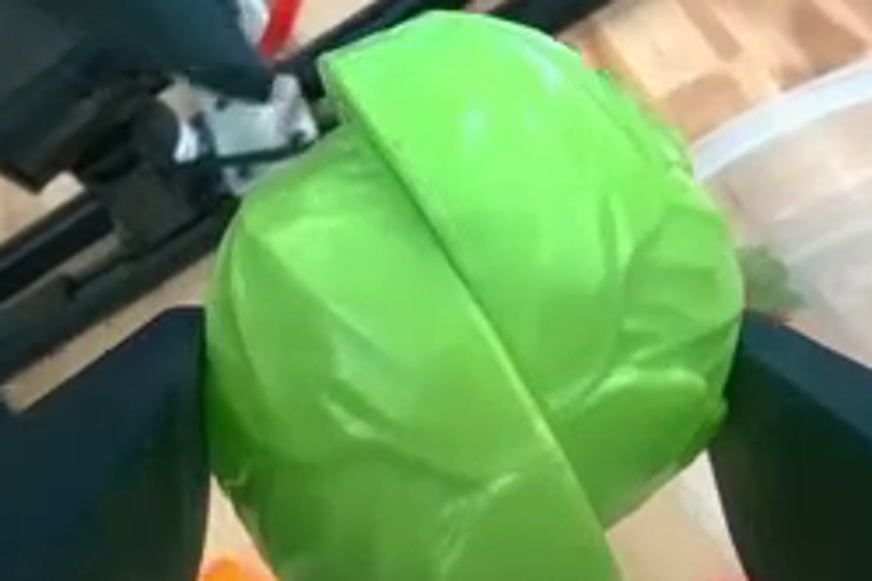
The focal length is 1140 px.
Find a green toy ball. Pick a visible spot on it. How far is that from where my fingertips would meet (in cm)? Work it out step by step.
Where the fingertips would meet: at (492, 365), depth ≈ 10.9 cm
Green toy ball: at (474, 302), depth ≈ 8.5 cm
Ahead = object depth - fingertip depth = 8.5 - 10.9 = -2.4 cm
Right of the fingertips ≈ -0.4 cm
Down from the fingertips ≈ -0.9 cm
Total distance = √(ahead² + right² + down²) = √((-2.4)² + (-0.4)² + (-0.9)²) = 2.6 cm
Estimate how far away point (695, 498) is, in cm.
39.3
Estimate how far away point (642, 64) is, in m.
0.51
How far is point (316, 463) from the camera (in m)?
0.09
